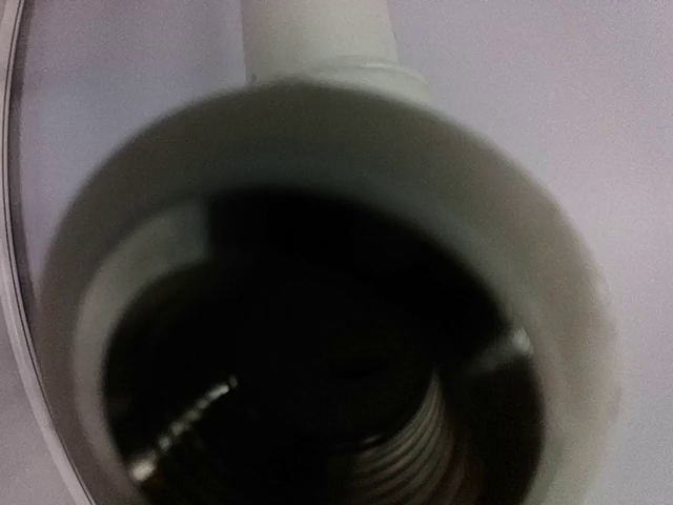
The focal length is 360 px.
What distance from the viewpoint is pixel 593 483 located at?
30.3 centimetres

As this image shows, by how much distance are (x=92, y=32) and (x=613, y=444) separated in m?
0.764

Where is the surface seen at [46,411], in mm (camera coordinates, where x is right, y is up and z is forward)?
(-337, -190, 311)

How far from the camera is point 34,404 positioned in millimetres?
297

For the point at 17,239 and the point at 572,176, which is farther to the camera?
the point at 17,239

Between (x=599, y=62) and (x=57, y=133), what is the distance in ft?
1.880

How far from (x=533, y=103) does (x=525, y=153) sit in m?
0.048

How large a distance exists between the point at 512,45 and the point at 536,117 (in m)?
0.070

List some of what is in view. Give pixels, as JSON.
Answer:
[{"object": "bare threaded socket", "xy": [536, 263]}]

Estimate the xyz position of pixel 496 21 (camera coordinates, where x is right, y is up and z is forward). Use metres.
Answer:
(0.153, 0.211, 0.259)

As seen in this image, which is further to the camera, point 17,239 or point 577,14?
point 17,239

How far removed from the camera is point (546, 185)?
274mm

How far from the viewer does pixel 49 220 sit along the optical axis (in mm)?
316

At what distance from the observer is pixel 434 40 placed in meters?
0.267

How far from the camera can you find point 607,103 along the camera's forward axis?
0.260 meters

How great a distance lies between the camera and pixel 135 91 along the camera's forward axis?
292mm

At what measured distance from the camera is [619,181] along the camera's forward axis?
0.268 metres

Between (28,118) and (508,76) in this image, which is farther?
(28,118)
